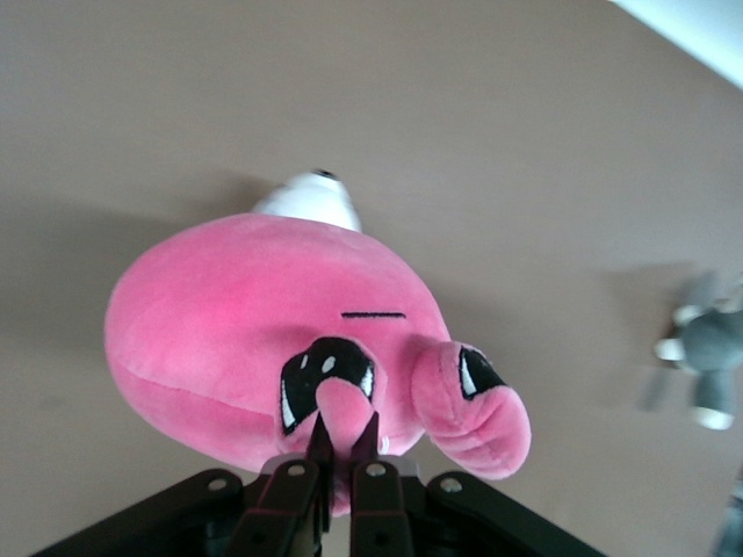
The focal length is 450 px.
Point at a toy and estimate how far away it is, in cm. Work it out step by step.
Location: (253, 324)
Edges: (106, 337), (476, 349)
Apparent size = √((476 - 106)² + (349 - 337)²) = 370 px
Physical size ≈ 15.8 cm
Distance = focal length · physical size / apparent size = 450 · 15.8 / 370 = 19.2 cm
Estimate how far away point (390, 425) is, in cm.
18.9
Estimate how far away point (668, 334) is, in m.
0.823
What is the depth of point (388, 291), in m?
0.207
